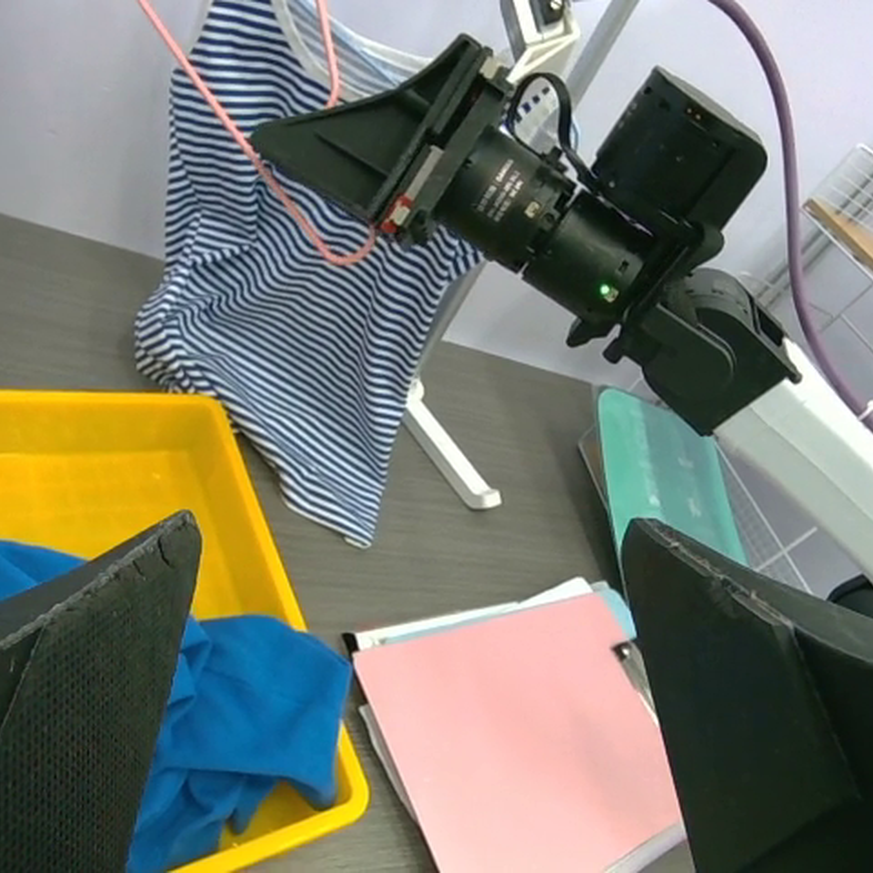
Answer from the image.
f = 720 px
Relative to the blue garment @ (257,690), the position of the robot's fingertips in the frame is higher.
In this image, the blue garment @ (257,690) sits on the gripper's left.
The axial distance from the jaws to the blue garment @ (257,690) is 9.1 cm.
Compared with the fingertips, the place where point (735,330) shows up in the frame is higher.
